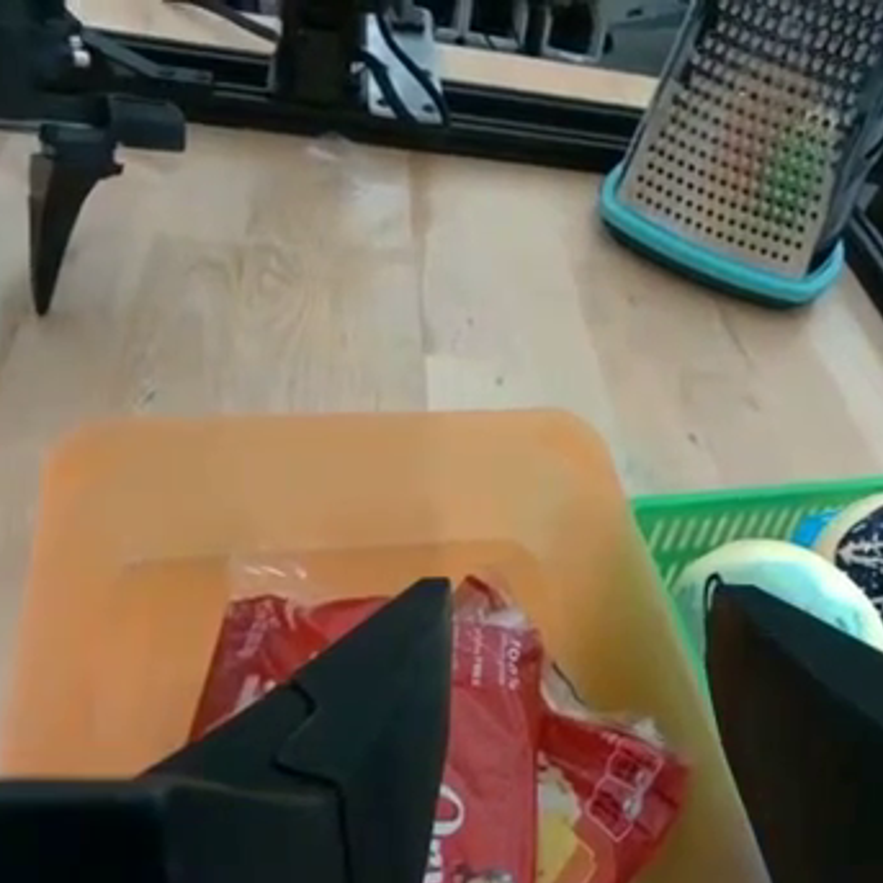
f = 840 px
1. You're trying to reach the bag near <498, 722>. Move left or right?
left
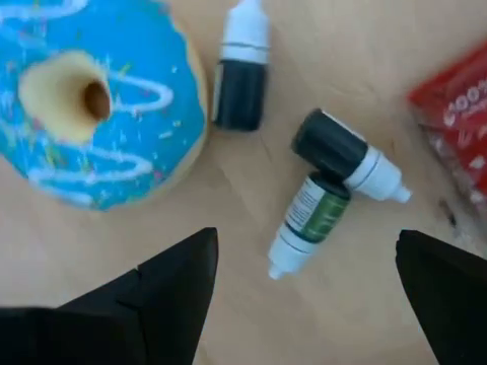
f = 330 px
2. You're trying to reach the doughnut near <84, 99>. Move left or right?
left
